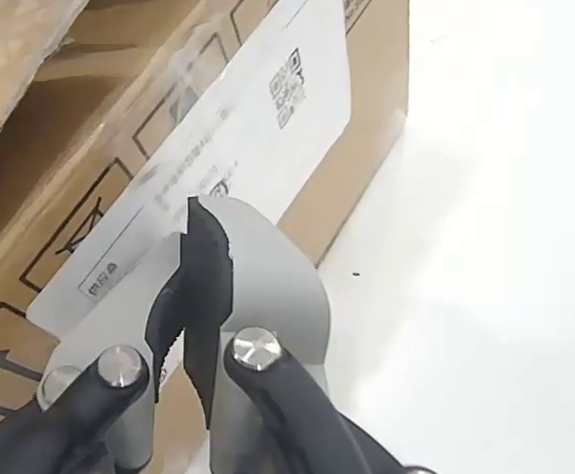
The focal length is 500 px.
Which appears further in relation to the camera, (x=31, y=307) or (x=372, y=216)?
(x=372, y=216)

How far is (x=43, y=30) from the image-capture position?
8.5 cm

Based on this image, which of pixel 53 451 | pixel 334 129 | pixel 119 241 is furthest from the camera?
pixel 334 129

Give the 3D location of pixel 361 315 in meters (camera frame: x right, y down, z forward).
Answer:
(0.030, 0.038, 0.234)

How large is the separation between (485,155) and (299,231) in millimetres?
117

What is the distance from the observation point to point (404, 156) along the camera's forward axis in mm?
269

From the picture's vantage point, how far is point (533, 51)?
0.929ft

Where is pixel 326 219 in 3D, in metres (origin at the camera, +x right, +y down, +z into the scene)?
(0.014, -0.006, 0.221)

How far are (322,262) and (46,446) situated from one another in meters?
0.190

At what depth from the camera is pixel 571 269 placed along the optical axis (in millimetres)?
228

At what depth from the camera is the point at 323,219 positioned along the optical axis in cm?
21.8

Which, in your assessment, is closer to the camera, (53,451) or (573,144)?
(53,451)

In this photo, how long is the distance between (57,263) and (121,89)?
0.129 feet

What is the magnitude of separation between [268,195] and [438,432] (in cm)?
12.0

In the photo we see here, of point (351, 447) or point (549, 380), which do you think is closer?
point (351, 447)

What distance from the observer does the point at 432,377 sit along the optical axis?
8.53 inches

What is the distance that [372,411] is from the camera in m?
0.214

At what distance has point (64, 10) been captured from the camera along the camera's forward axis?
0.280ft

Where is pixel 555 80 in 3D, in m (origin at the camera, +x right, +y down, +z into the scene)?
(0.133, -0.077, 0.272)

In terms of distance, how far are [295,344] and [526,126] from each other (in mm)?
215

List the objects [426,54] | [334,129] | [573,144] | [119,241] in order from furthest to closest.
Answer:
1. [426,54]
2. [573,144]
3. [334,129]
4. [119,241]

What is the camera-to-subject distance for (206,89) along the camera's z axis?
0.395 ft
